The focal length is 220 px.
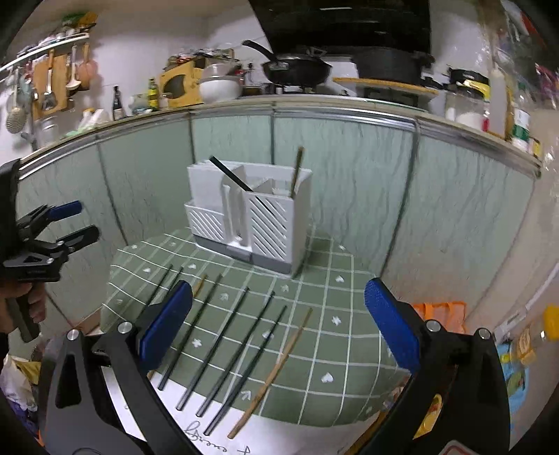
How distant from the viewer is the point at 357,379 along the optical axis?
0.713 feet

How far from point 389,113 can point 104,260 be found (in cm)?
111.6

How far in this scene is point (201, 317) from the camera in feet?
1.017

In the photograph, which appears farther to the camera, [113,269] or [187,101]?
[187,101]

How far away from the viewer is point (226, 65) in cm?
70.9

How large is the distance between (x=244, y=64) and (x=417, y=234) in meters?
1.431

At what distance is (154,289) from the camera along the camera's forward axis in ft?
1.160

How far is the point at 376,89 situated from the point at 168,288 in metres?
0.935

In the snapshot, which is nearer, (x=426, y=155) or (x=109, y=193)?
(x=426, y=155)

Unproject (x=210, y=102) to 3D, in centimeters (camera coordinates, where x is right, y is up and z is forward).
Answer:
(-27.6, 50.1, 75.7)

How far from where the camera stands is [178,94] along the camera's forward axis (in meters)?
1.014

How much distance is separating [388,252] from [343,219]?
0.186 meters

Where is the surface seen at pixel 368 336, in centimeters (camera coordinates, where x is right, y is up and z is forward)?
(13.9, -17.2, 27.5)

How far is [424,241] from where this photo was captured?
0.534 meters

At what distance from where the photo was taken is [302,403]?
0.646ft

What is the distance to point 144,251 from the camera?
17.51 inches

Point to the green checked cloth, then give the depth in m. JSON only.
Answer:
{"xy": [331, 335], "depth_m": 0.286}

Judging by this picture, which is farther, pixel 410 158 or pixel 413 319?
pixel 410 158
